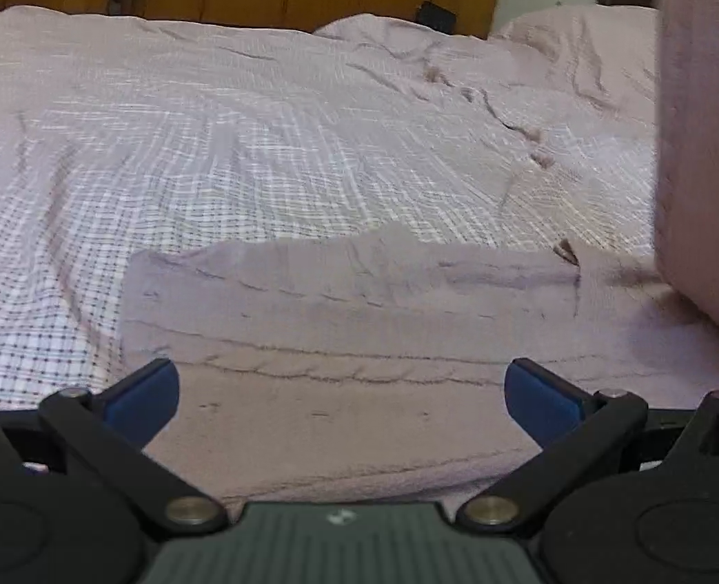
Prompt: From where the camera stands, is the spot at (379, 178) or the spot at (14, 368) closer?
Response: The spot at (14, 368)

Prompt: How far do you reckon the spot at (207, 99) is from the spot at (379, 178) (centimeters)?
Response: ~26.8 cm

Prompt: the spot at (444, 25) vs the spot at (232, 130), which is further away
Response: The spot at (444, 25)

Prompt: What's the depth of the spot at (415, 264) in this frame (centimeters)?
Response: ~34.4 cm

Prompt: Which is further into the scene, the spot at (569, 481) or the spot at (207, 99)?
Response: The spot at (207, 99)

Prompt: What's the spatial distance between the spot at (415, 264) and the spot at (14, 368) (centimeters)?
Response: ~25.1 cm

